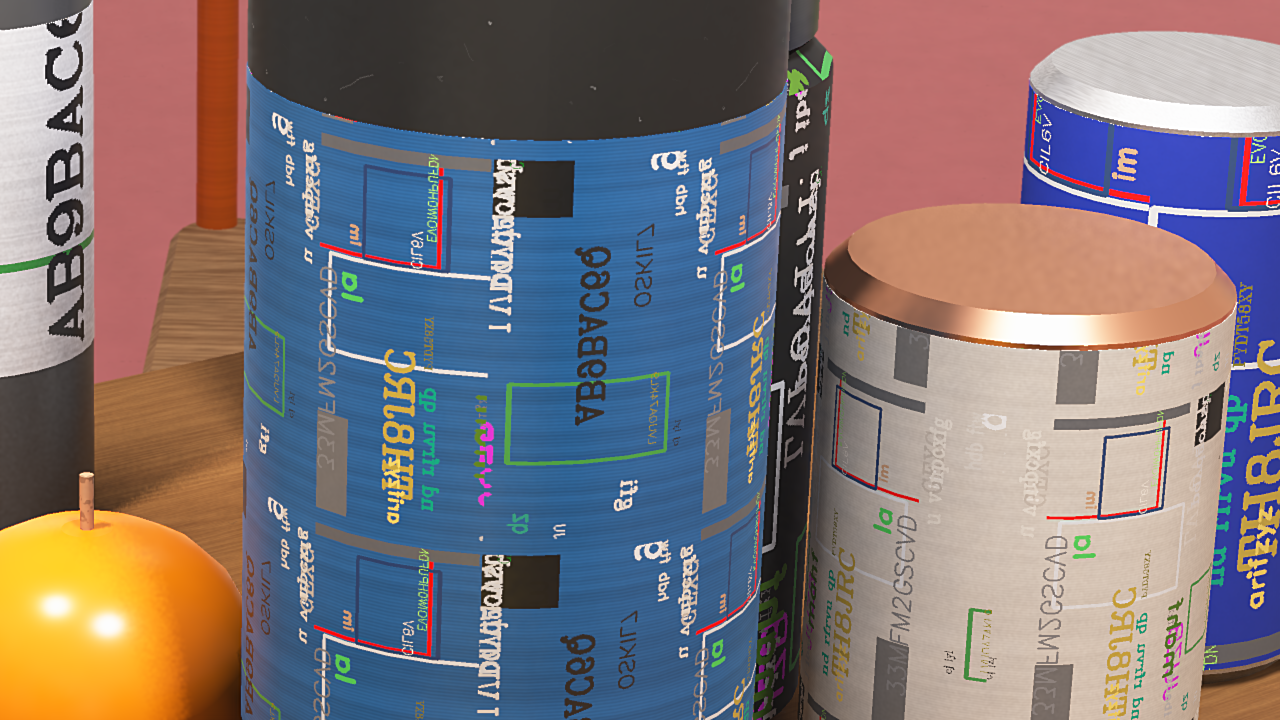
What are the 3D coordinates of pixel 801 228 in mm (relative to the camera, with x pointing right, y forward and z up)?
(30, 743, 24)

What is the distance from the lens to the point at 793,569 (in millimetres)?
771

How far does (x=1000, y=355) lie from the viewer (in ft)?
2.24

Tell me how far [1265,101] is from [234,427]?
10.82 inches

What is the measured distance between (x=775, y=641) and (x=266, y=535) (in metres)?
0.14

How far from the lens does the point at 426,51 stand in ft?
2.00

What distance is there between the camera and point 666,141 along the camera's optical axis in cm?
61.9

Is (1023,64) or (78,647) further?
(1023,64)

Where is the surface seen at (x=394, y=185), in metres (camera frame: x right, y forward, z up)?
(-0.038, 0.617, 0.027)

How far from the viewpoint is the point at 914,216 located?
0.74m

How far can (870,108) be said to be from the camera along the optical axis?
4800 millimetres

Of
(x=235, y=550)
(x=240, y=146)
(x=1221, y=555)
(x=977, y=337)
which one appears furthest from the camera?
(x=240, y=146)

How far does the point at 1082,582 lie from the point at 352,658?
13.5 centimetres

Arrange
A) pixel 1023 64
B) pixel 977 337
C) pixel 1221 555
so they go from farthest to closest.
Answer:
pixel 1023 64 → pixel 1221 555 → pixel 977 337

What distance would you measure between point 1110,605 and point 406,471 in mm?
141

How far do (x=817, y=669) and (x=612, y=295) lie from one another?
130 millimetres

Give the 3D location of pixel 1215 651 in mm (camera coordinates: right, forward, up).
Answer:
(116, 807, -59)

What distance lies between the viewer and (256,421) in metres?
0.66

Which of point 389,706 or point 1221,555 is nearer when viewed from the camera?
point 389,706

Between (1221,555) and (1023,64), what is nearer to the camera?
(1221,555)

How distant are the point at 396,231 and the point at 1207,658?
25.5cm

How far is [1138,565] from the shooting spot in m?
0.70

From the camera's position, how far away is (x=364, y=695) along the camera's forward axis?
647 millimetres
